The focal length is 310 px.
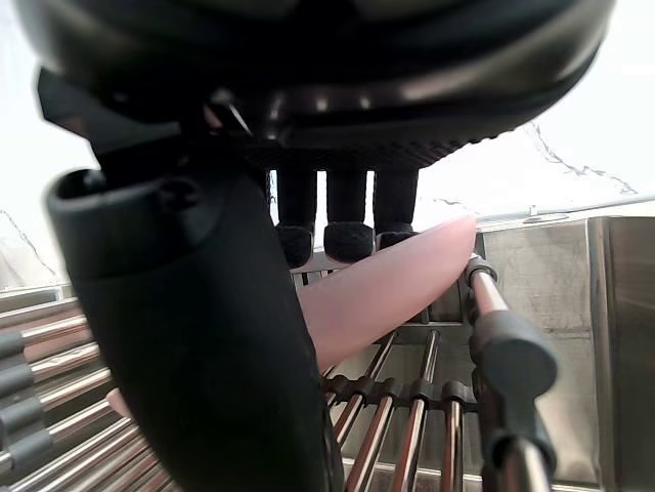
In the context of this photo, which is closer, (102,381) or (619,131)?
(102,381)

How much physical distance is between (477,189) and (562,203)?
84 mm

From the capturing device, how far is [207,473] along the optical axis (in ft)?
0.176

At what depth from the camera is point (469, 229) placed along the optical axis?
131mm

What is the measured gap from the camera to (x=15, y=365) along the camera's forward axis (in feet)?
0.559

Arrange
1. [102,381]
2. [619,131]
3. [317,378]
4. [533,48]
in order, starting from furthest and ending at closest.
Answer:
1. [619,131]
2. [102,381]
3. [317,378]
4. [533,48]

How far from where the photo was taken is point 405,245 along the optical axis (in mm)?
117

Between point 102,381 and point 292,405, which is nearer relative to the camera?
point 292,405

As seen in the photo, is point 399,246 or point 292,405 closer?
point 292,405

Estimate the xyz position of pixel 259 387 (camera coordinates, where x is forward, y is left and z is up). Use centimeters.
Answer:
(5.3, 1.2, -2.3)

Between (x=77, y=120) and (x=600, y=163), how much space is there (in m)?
0.410

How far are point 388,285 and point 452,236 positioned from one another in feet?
0.133

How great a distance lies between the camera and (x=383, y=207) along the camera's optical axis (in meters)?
0.129

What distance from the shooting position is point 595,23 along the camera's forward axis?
0.043 meters

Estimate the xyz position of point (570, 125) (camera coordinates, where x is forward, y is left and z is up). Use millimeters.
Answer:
(313, -246, 130)

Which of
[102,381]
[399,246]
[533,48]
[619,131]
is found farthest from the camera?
[619,131]

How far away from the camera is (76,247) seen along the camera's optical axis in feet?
0.141

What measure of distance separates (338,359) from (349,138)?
6.5 centimetres

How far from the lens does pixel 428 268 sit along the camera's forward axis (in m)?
0.115

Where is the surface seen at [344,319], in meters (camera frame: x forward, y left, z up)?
(0.093, -0.004, -0.020)

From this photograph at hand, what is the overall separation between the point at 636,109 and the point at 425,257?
13.60 inches

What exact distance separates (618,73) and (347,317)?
39.6cm

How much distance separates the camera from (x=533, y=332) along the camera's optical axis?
6.5 centimetres
